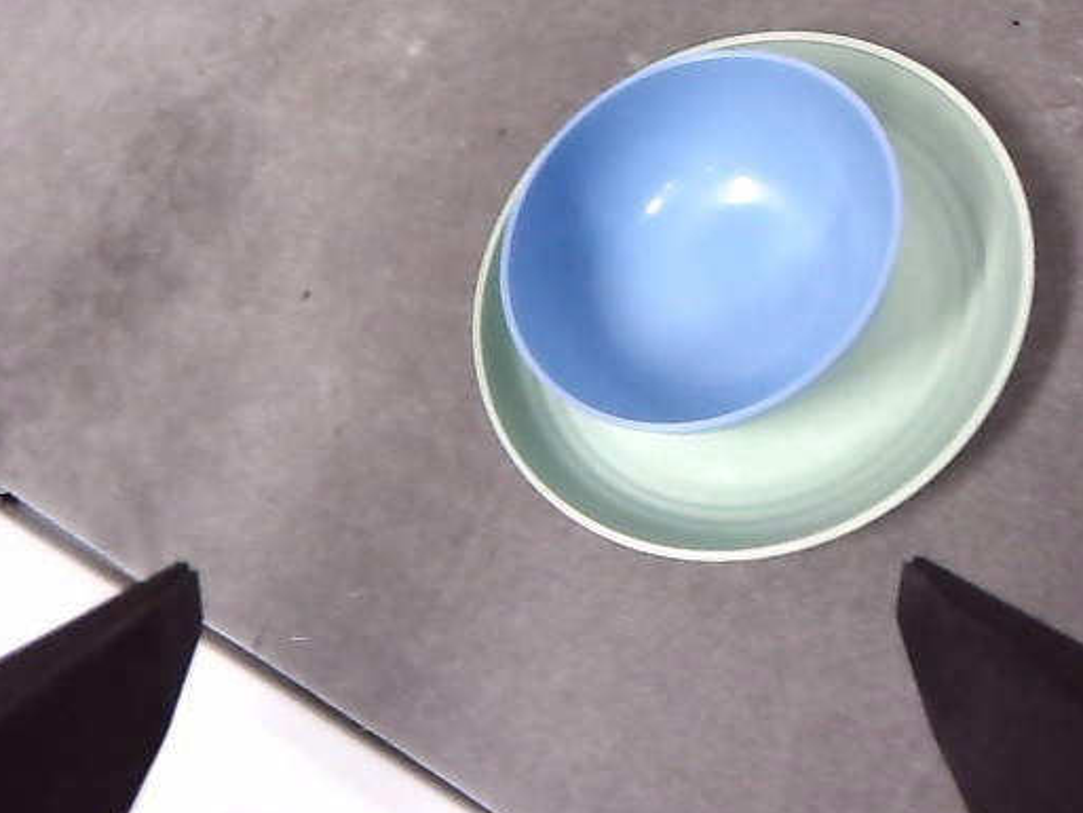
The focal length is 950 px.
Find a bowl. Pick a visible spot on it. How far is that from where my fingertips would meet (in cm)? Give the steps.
Where the fingertips would meet: at (556, 591), depth ≈ 12.3 cm
Bowl: at (701, 237), depth ≈ 37.2 cm
Forward = object depth - fingertip depth = 37.2 - 12.3 = 24.9 cm
Right of the fingertips ≈ 5.9 cm
Down from the fingertips ≈ -7.9 cm
Total distance = √(forward² + right² + down²) = √(24.9² + 5.9² + (-7.9)²) = 26.8 cm
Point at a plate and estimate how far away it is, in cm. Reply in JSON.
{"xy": [913, 408], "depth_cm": 31.5}
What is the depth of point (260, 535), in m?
0.422
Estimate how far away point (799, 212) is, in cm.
35.6
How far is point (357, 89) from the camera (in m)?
0.483
